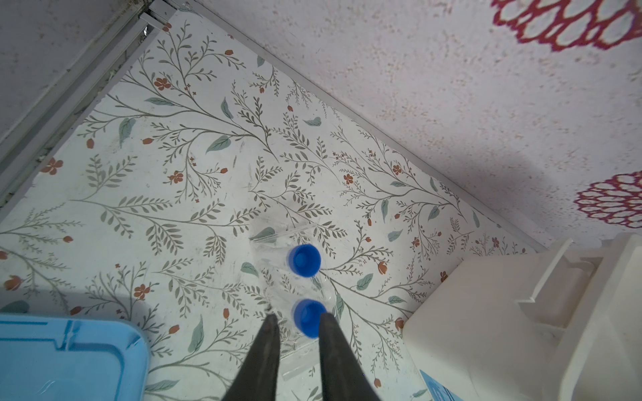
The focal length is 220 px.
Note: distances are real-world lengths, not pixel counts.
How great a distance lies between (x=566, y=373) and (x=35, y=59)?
21.04 inches

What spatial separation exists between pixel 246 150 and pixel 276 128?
5.1 centimetres

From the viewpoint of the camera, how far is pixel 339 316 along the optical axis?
286mm

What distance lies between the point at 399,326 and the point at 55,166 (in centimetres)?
43.5

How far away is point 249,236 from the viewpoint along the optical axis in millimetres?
268

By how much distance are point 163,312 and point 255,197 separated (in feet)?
0.48

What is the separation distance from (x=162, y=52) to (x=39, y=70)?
0.426ft

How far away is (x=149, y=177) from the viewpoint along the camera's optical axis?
244 mm

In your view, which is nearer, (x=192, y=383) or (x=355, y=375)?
(x=355, y=375)

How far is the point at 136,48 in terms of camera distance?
28.2 cm

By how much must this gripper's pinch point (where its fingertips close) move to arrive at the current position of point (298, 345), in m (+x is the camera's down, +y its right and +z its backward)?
(0.110, -0.004, -0.168)

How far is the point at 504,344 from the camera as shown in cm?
19.9

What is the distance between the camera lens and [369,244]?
0.32 meters

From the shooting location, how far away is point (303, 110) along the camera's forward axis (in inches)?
12.70

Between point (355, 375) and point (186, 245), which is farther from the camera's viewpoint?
point (186, 245)

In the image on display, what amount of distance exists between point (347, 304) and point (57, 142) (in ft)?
1.21

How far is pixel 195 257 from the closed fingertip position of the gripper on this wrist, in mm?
190

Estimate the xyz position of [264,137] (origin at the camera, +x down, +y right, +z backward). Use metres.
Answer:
(-0.075, -0.049, -0.296)

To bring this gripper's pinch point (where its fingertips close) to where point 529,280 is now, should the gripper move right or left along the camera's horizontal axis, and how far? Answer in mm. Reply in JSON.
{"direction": "right", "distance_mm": 205}

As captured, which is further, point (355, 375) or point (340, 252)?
point (340, 252)

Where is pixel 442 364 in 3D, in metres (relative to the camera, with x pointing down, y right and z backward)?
(0.166, 0.150, -0.239)

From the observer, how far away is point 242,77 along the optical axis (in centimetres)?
30.1

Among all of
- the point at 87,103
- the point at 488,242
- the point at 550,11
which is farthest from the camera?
the point at 488,242

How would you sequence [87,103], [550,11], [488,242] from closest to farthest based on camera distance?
[550,11] → [87,103] → [488,242]

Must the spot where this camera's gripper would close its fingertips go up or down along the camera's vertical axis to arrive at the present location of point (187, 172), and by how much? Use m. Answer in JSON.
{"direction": "up", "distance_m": 0.079}

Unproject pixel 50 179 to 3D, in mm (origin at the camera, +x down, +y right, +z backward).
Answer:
(-17, -242, -216)

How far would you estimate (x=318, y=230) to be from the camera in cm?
29.8
